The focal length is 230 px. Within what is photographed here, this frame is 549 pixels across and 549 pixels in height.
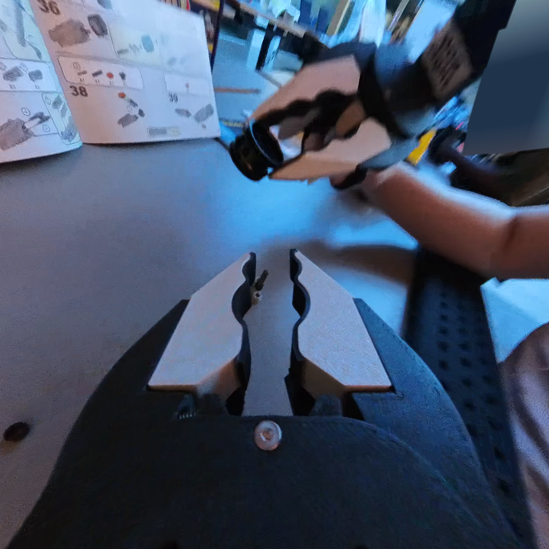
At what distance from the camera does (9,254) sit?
150mm

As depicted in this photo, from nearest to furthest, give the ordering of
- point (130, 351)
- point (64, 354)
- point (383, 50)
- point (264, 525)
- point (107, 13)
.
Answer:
1. point (264, 525)
2. point (130, 351)
3. point (64, 354)
4. point (383, 50)
5. point (107, 13)

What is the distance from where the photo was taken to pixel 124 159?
0.807 ft

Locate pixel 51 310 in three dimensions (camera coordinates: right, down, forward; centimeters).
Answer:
(-13.6, 2.2, 14.1)

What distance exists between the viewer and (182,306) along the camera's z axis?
0.09 meters

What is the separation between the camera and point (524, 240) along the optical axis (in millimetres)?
300

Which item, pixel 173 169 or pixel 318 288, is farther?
pixel 173 169

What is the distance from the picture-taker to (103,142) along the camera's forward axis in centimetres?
24.4

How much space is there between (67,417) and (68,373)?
0.073ft

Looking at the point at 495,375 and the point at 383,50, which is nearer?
the point at 383,50

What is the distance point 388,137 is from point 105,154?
0.27m

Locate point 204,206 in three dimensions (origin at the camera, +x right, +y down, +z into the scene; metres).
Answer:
(-0.076, -0.074, 0.250)

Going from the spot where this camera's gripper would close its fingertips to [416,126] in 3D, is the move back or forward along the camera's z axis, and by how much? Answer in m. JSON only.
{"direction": "forward", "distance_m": 0.031}

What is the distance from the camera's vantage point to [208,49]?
1.041 ft

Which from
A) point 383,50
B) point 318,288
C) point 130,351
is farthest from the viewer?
point 383,50

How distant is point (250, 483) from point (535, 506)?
0.29m

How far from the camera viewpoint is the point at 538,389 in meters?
0.23

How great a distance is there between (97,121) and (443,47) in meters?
0.31

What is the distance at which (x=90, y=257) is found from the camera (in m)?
0.17

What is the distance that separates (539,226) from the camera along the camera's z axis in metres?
0.29

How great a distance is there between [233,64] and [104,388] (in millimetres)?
878

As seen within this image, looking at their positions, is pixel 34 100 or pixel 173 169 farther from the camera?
pixel 173 169

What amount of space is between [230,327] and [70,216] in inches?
7.48

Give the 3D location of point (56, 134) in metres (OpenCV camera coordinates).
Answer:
(-0.190, -0.122, 0.200)

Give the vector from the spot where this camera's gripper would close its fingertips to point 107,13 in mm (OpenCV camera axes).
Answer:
(-150, -222, 56)

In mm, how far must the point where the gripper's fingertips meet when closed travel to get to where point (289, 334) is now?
77

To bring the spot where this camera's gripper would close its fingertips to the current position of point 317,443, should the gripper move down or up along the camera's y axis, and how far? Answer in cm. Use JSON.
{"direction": "down", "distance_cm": 5.0}
